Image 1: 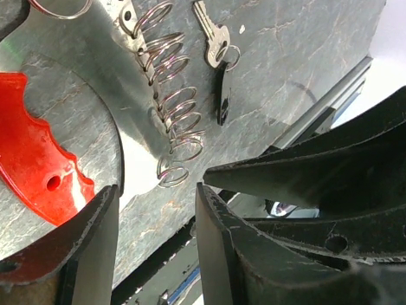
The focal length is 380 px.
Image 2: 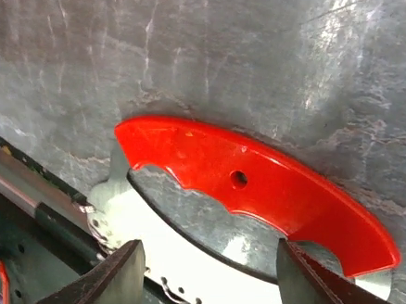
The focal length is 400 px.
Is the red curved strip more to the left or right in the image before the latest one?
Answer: Left.
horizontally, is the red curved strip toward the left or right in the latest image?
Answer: Right.
